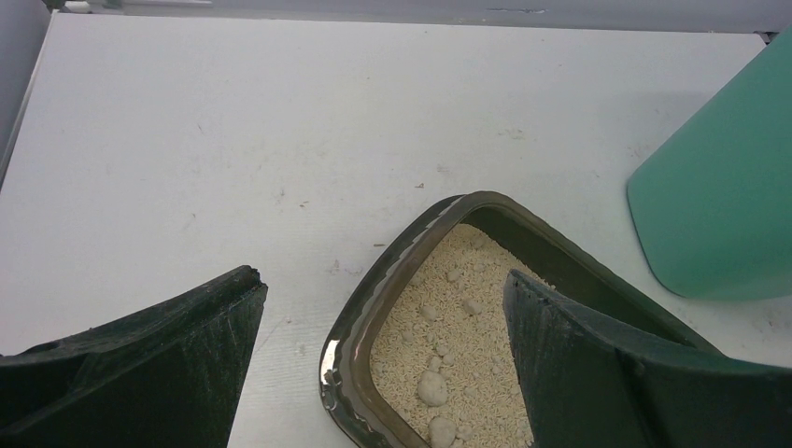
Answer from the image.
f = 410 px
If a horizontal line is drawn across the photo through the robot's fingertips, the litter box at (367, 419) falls below it.
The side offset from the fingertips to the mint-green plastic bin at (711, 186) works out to 30.6 cm to the right.
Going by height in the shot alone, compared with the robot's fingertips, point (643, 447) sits lower.
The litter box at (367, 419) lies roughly 17.8 cm from the fingertips.
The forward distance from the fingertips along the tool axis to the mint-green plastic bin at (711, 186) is 19.5 cm.
